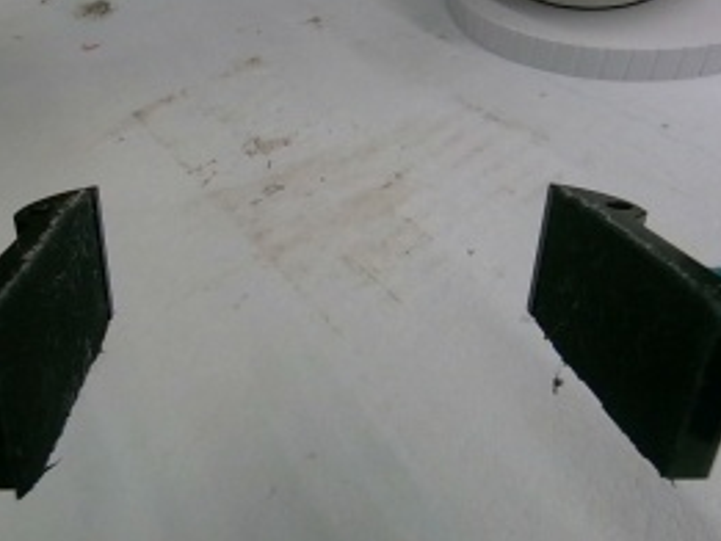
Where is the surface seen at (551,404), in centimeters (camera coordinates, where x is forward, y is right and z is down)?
(17.6, 5.2, 3.7)

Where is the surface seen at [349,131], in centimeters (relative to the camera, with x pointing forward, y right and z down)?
(26.6, -0.6, -6.2)

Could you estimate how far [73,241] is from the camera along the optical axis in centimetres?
9.4

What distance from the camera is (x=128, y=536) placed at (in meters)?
0.15

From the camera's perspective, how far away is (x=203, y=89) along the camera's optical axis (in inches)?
11.75

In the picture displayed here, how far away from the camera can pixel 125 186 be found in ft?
0.82

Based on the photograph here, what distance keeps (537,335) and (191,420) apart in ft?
0.35

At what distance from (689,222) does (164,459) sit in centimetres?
18.8

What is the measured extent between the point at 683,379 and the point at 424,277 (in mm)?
127

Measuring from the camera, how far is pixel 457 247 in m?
0.22

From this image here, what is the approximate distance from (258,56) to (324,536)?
9.77 inches

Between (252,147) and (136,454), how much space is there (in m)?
0.14

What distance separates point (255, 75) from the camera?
0.994ft

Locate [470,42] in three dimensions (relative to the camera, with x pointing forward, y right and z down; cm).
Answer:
(30.9, 5.4, -11.5)

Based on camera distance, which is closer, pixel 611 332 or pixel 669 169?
pixel 611 332

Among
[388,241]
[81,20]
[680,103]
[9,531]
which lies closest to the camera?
[9,531]

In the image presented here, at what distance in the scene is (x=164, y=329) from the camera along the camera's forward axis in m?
0.20

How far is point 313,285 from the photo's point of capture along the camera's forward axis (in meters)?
0.21

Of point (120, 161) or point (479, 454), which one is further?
point (120, 161)

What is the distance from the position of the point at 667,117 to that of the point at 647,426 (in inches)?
8.10

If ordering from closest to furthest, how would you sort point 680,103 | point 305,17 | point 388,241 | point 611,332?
point 611,332 < point 388,241 < point 680,103 < point 305,17

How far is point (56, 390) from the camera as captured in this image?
85 mm

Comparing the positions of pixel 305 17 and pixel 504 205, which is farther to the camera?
pixel 305 17
